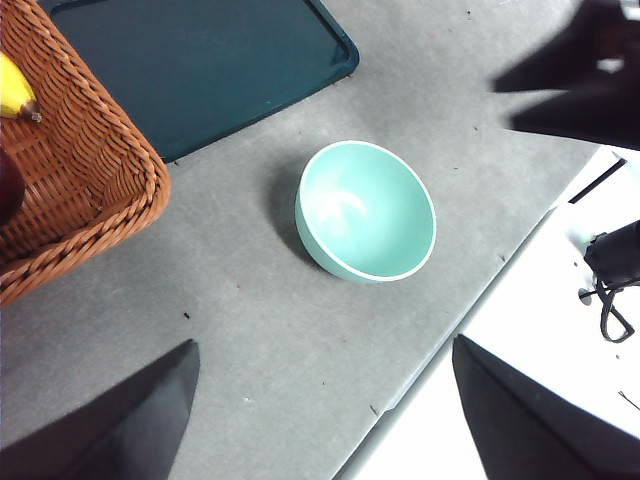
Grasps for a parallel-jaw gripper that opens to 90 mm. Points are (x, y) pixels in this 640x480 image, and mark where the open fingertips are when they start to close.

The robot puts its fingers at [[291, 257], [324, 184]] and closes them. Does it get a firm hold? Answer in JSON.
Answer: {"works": false, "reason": "slips"}

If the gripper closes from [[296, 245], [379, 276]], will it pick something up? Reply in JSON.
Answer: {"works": false, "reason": "too_narrow"}

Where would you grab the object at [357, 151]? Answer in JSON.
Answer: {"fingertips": [[360, 224], [412, 284]]}

